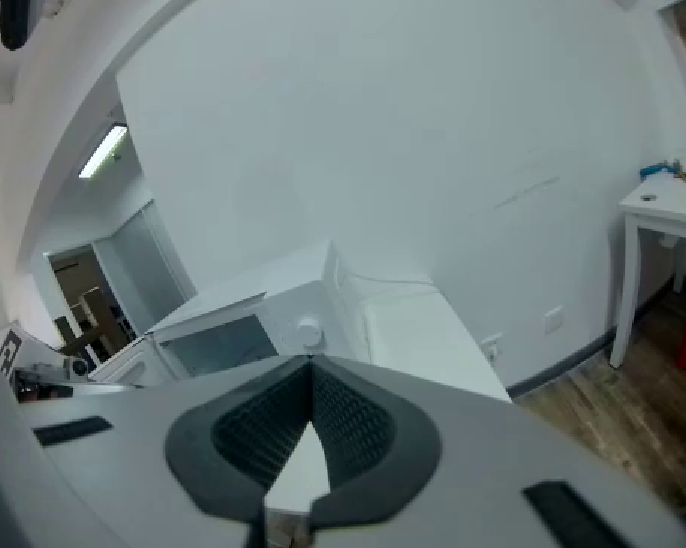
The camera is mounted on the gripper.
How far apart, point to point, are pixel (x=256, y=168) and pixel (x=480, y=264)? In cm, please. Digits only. 79.3
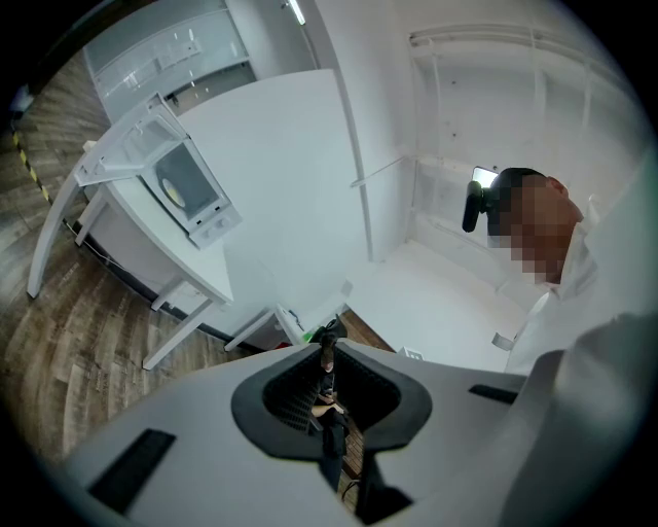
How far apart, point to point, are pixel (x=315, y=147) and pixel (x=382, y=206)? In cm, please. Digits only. 109.7
